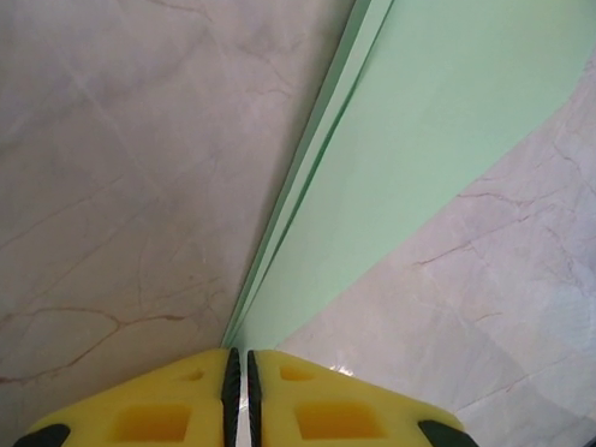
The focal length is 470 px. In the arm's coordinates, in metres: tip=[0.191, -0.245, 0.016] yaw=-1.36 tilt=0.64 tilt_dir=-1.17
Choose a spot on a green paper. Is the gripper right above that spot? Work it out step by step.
Green paper: pixel (493, 25)
Where the gripper would land: (234, 367)
Offset right in the picture ≈ 0.073 m
Offset up in the picture ≈ 0.065 m
Picture right, in the arm's axes = (cos(yaw), sin(yaw)) = (cos(-1.36), sin(-1.36)) = (0.209, -0.978)
Picture up, in the arm's axes = (-sin(yaw), cos(yaw)) = (0.978, 0.209)
Move = offset right × picture right + offset up × picture up = 0.073 × (0.209, -0.978) + 0.065 × (0.978, 0.209) = (0.079, -0.058) m
Target = tip + move = (0.191, -0.245) + (0.079, -0.058) = (0.270, -0.303) m
Length of the move = √(0.079² + (-0.058)²) = 0.098 m
Lined up (within 0.02 m)? 0.098 ≥ 0.02, so no
